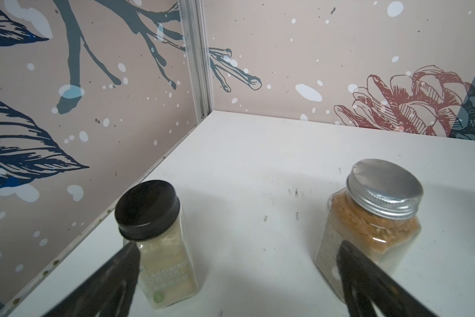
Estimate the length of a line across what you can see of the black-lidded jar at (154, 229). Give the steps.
Real span: about 10.9 cm
Opposite edges: (137, 184), (182, 300)
Span in the image = sqrt((182 - 137)^2 + (300 - 184)^2) = 124 px
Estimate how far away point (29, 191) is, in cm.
24.0
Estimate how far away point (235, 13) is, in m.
0.44
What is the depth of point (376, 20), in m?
0.37
